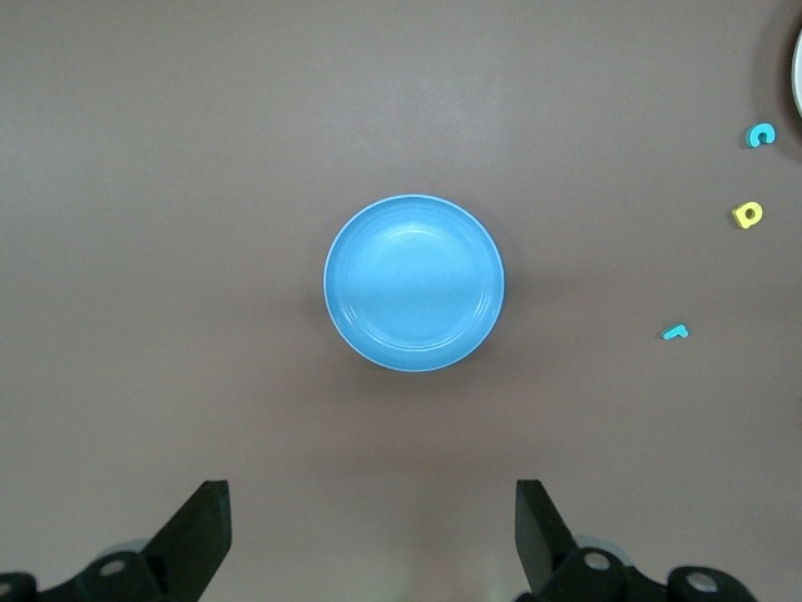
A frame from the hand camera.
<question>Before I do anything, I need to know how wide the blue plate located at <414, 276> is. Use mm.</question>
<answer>196mm</answer>
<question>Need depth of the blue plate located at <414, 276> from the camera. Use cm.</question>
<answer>55cm</answer>
